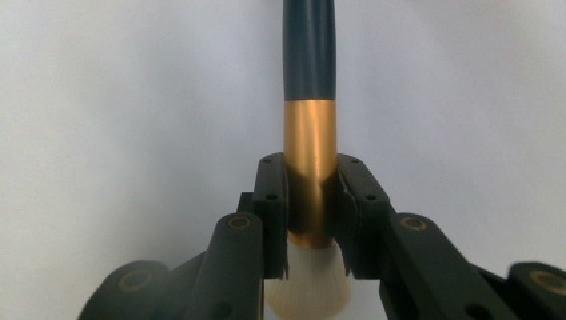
Does a 2.7 cm opening suffice to grasp the gold ferrule across its width?
A) Yes
B) No
Answer: A)
In the real world, how long is the gold ferrule? A rough figure will do.
Answer: 4 cm
The gold ferrule is how far from the camera?
A) 4 cm
B) 8 cm
C) 2 cm
D) 15 cm
Answer: B)
